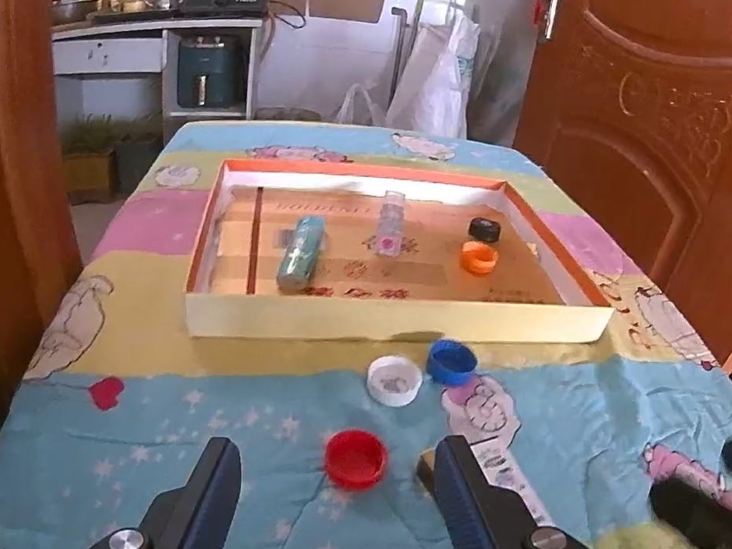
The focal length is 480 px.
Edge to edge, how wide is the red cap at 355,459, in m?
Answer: 0.031 metres.
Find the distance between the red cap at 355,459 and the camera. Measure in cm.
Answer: 23.0 centimetres.
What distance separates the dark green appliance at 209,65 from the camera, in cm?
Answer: 157.0 centimetres.
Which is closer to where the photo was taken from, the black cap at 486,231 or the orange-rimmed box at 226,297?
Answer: The orange-rimmed box.
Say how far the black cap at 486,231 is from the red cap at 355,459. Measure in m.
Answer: 0.269 metres.
